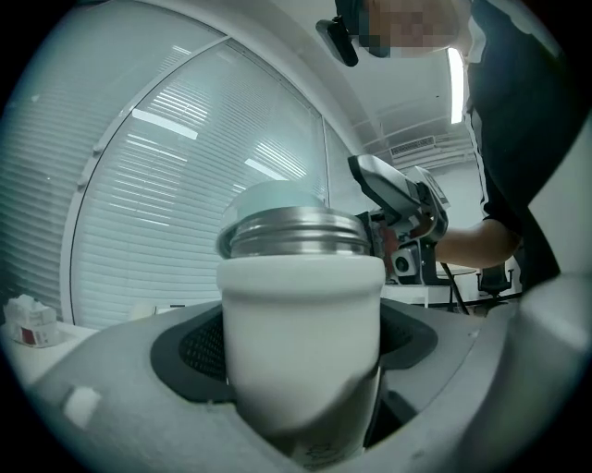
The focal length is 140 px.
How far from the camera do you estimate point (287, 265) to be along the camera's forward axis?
0.247 ft

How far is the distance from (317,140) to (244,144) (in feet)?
2.348

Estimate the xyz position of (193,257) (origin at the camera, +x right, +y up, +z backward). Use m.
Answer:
(-0.292, -0.063, -0.338)

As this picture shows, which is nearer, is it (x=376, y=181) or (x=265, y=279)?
(x=265, y=279)

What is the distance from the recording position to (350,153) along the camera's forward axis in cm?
159.4

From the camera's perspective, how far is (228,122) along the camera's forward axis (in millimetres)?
447

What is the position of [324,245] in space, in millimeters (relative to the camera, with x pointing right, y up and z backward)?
(17, -6, -87)

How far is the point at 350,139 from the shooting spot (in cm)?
169.6

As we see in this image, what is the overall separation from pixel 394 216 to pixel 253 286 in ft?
0.469

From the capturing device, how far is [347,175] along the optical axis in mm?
1349

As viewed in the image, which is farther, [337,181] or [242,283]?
[337,181]

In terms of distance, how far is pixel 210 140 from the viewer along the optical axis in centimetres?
39.3

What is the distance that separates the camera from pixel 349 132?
1.751 metres

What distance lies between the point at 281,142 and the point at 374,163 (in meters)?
0.736

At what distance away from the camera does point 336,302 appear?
0.248ft

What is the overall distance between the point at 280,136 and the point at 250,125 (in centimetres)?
19.3

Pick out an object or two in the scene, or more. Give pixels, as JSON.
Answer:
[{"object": "white cylindrical bottle", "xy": [301, 333]}]

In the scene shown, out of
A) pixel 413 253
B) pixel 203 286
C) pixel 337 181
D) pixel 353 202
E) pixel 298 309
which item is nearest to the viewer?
pixel 298 309
